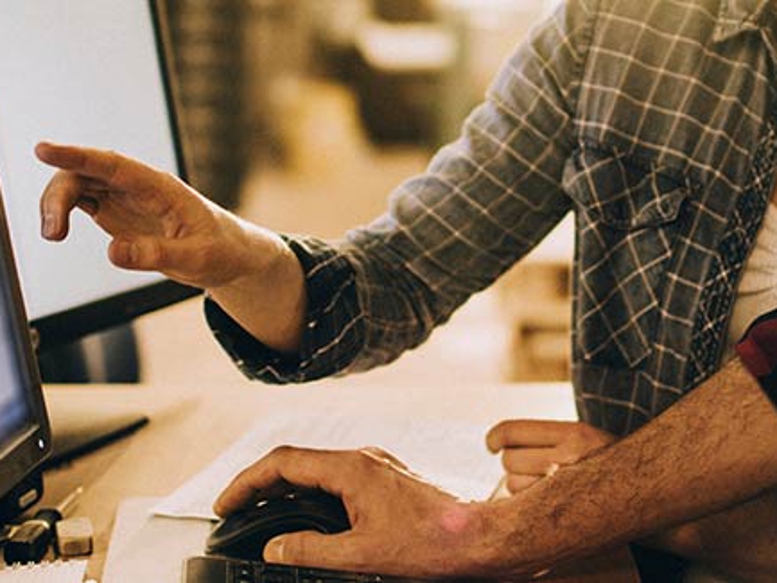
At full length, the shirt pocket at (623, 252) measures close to 5.3 in.
